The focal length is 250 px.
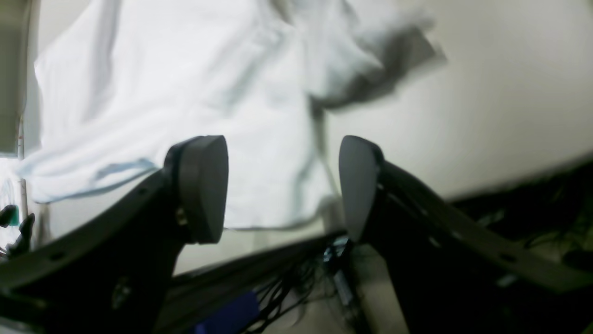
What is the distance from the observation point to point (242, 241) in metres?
0.231

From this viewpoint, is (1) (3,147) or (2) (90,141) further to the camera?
(1) (3,147)

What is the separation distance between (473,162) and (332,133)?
0.091m

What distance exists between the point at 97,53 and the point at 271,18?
0.299m

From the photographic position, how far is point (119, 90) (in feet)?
1.081

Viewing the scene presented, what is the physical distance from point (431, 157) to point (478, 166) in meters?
0.026

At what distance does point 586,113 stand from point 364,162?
132 mm

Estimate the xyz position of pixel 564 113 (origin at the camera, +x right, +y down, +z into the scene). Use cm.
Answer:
(14.1, -2.8, 13.1)

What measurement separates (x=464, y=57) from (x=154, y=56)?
1.026 ft

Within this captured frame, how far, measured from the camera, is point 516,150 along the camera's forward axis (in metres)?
0.140

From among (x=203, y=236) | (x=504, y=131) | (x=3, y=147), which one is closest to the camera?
(x=203, y=236)

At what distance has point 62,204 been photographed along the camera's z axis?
0.419 m

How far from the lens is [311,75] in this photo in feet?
0.651

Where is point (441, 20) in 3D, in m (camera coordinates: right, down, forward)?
(0.093, -0.094, 0.161)

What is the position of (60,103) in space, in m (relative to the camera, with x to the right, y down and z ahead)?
(-0.386, -0.104, 0.410)

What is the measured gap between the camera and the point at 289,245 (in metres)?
0.209

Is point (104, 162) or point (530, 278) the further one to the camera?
point (104, 162)

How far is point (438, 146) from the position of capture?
0.158 metres

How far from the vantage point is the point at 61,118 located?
40.7 cm

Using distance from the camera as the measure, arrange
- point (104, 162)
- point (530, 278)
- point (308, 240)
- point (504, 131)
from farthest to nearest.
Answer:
point (104, 162) > point (308, 240) > point (504, 131) > point (530, 278)

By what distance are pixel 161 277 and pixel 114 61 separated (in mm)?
374

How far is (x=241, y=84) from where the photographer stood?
23.2cm
